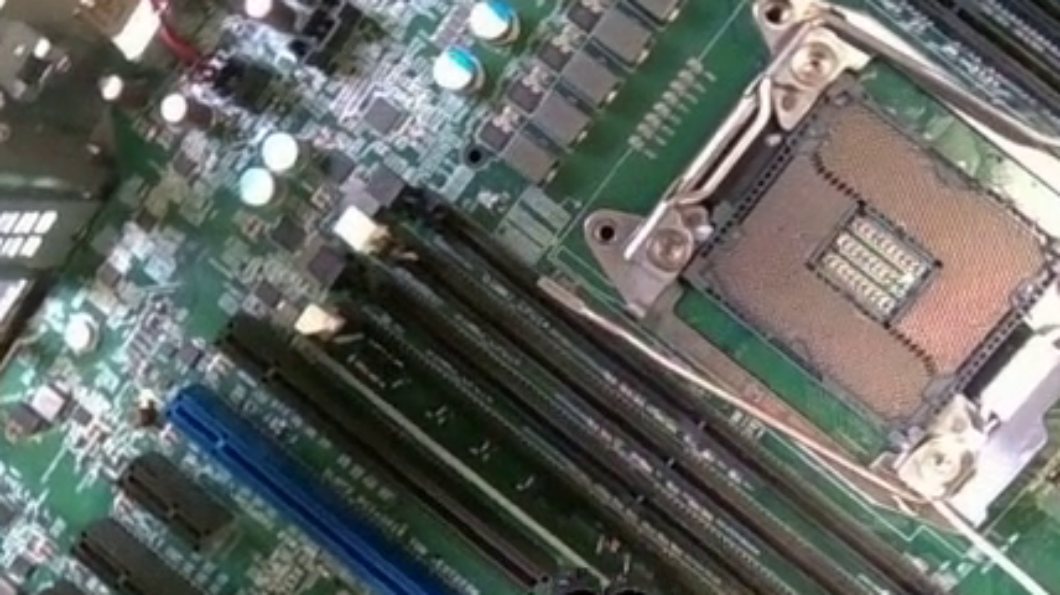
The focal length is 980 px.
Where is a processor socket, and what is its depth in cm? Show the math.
Location: (865, 271)
Edge pixels: (778, 427), (980, 95)
Apparent size = √((980 − 778)² + (427 − 95)²) = 389 px
Physical size ≈ 7.7 cm
Depth = focal length × physical size / apparent size = 980 × 7.7 / 389 = 19.4 cm
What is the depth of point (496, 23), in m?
0.20
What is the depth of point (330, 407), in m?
0.21
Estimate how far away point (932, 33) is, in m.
0.19
